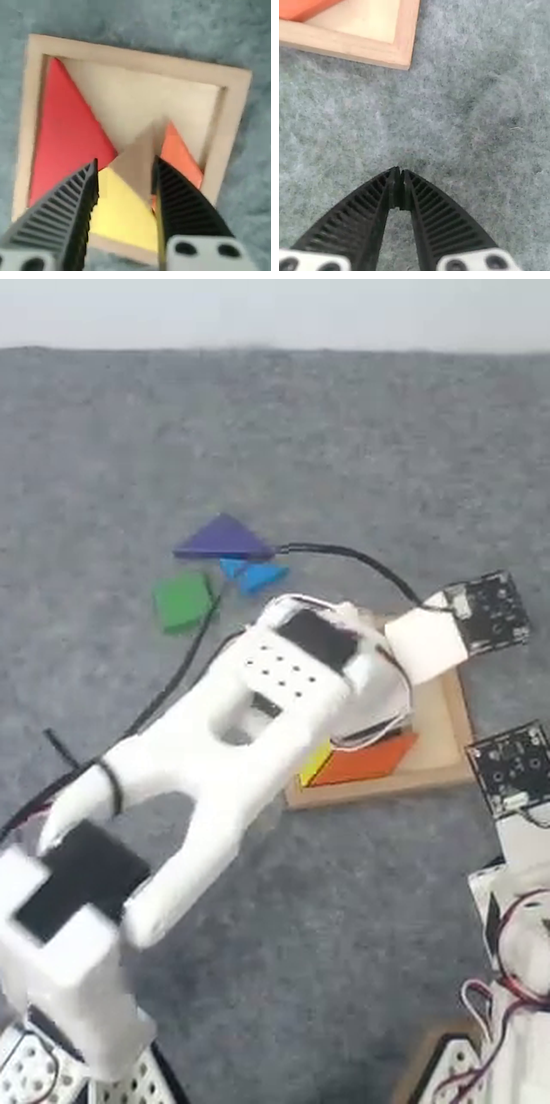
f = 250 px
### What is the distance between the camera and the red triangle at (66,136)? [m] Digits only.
0.150

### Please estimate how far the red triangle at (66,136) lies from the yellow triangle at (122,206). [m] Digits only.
0.054

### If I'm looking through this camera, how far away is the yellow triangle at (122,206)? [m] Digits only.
0.152

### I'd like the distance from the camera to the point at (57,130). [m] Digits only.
0.150

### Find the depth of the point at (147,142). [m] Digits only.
0.143

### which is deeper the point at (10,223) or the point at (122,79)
point at (10,223)

